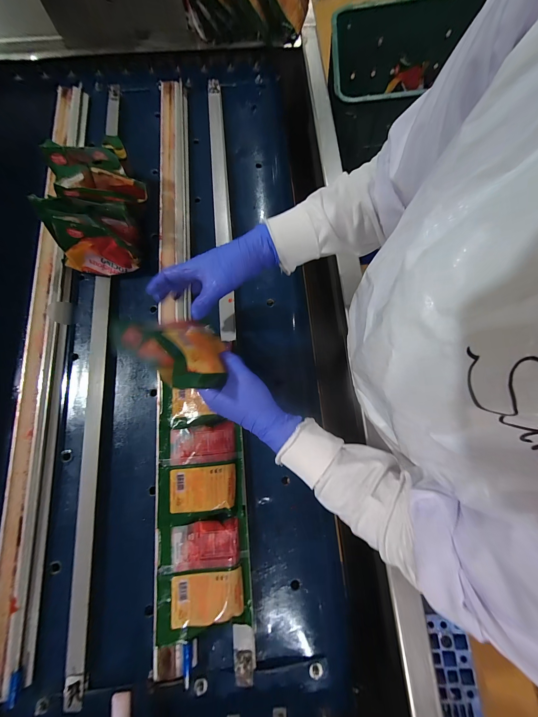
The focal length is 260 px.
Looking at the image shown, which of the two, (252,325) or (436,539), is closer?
(436,539)

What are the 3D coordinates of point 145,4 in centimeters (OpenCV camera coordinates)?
(-28.0, -80.1, 58.4)

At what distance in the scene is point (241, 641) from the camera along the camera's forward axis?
37.2 cm

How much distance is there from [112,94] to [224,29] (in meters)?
0.299

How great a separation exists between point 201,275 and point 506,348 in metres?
0.294

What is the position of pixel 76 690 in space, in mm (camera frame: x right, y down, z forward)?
(-263, 452, 352)

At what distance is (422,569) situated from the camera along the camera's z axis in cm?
21.9

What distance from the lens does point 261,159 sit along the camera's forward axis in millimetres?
572

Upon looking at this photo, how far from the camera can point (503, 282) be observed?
0.117m

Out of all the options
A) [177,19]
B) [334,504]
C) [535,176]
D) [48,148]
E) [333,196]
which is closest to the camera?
[535,176]

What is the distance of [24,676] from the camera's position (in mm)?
362

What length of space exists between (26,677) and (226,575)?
1.016ft

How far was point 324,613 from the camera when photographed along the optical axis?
407 mm

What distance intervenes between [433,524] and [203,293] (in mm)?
330

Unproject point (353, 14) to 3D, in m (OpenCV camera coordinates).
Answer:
(0.239, -0.977, 0.734)

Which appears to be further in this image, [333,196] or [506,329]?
[333,196]

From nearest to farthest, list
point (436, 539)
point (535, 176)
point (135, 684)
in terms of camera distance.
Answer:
point (535, 176), point (436, 539), point (135, 684)

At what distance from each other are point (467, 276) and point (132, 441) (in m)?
0.493

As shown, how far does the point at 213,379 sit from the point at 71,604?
43.2cm

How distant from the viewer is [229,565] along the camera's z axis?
0.375 m

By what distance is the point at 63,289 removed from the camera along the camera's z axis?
1.613ft

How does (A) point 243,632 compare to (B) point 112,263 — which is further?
(B) point 112,263

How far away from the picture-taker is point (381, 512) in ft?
0.796
